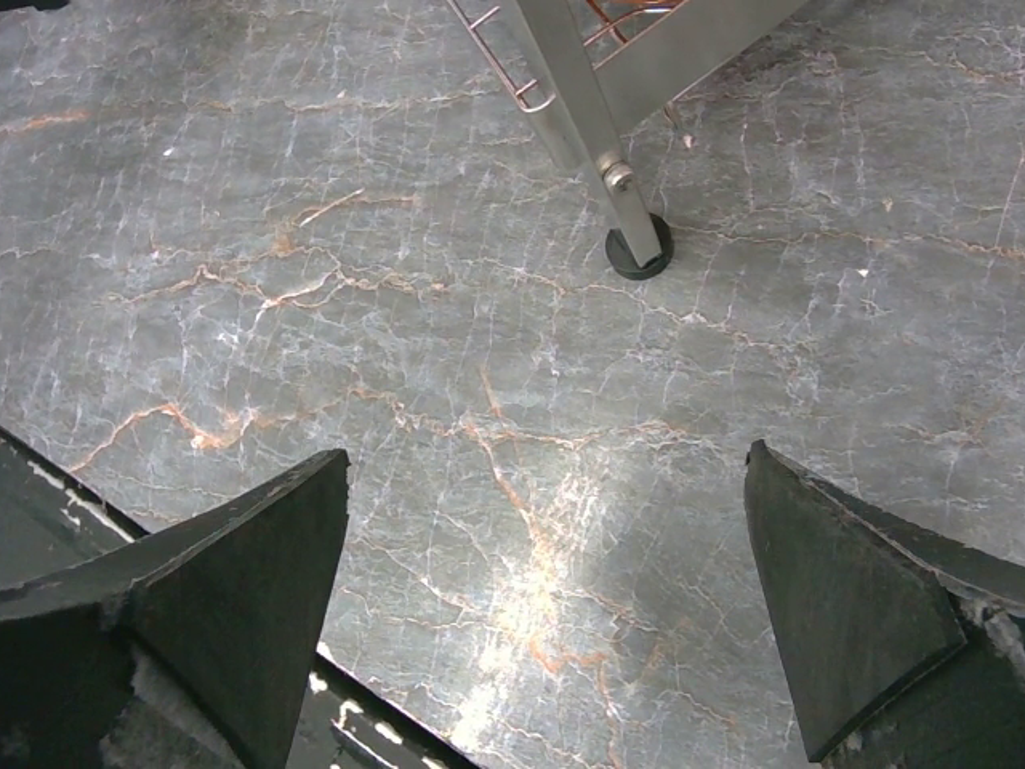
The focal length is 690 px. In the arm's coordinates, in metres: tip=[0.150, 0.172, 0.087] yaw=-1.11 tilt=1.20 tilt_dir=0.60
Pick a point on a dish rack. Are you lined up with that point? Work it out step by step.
Dish rack: pixel (614, 63)
Going straight down, the gripper lands at: (634, 507)
Error right in the image ≈ 0.016 m, ignoring height (the point only appears left of the landing spot because of the viewpoint)
Error up in the image ≈ 0.105 m
Image right, in the arm's axes = (cos(yaw), sin(yaw)) = (cos(-1.11), sin(-1.11)) = (0.445, -0.896)
Image up, in the arm's axes = (-sin(yaw), cos(yaw)) = (0.896, 0.445)
Move = error right × image right + error up × image up = 0.016 × (0.445, -0.896) + 0.105 × (0.896, 0.445) = (0.101, 0.032) m
New position = tip + move = (0.150, 0.172) + (0.101, 0.032) = (0.251, 0.204) m
Distance to move = √(0.101² + 0.032²) = 0.106 m
Lined up (within 0.02 m)? 0.106 ≥ 0.02, so no
